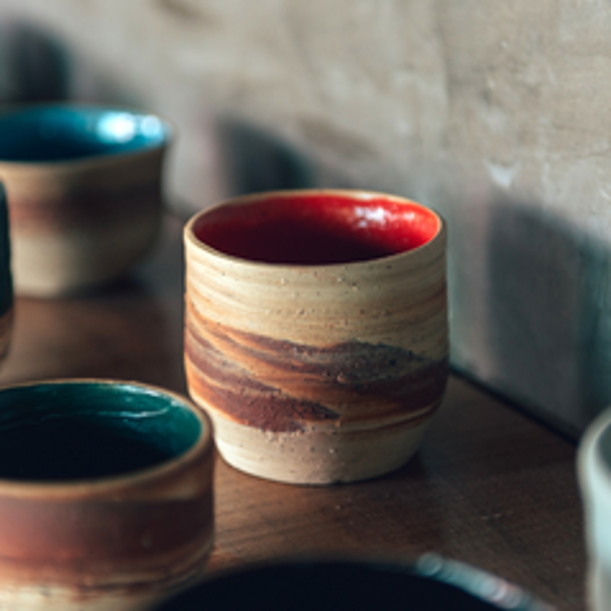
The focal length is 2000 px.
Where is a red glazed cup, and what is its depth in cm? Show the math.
Pixel: (318, 331)
Edge pixels: (308, 193), (325, 481)
Size in pixels = sqrt((325 - 308)^2 + (481 - 193)^2) = 289 px
Actual size ≈ 9.2 cm
Depth = focal length * actual size / size in pixels = 2000 * 9.2 / 289 = 63.7 cm
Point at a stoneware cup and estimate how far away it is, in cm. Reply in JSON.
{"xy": [60, 510], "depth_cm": 53.2}
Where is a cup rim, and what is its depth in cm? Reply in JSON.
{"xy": [60, 484], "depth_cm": 53.3}
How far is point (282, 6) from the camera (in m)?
0.82
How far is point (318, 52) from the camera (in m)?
0.80
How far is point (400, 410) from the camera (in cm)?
63.7
